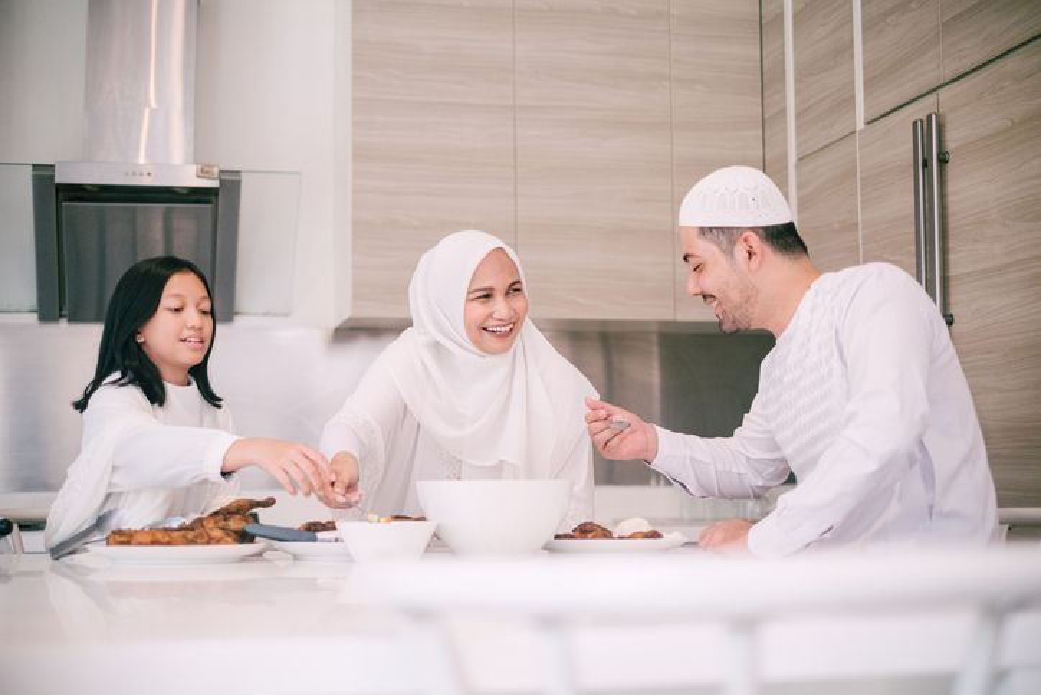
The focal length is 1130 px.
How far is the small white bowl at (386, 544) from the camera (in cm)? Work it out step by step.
Opposite edges: (338, 531), (435, 530)
True span: about 11.6 cm
Span in pixels = sqrt((435 - 338)^2 + (531 - 530)^2) = 97 px
Depth = focal length * true span / span in pixels = 1130 * 11.6 / 97 = 135.1 cm
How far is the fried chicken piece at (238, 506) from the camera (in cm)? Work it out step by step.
Opposite edges: (213, 511), (273, 506)
True span: about 8.8 cm
Span in pixels = sqrt((273 - 213)^2 + (511 - 506)^2) = 60 px
Depth = focal length * true span / span in pixels = 1130 * 8.8 / 60 = 165.7 cm
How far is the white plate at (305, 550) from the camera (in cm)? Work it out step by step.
Opposite edges: (271, 547), (346, 547)
True span: about 9.8 cm
Span in pixels = 346 - 271 = 75 px
Depth = focal length * true span / span in pixels = 1130 * 9.8 / 75 = 147.7 cm
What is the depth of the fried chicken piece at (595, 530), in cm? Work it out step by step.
Opposite edges: (571, 530), (612, 530)
True span: about 5.7 cm
Span in pixels = 612 - 571 = 41 px
Depth = focal length * true span / span in pixels = 1130 * 5.7 / 41 = 157.1 cm
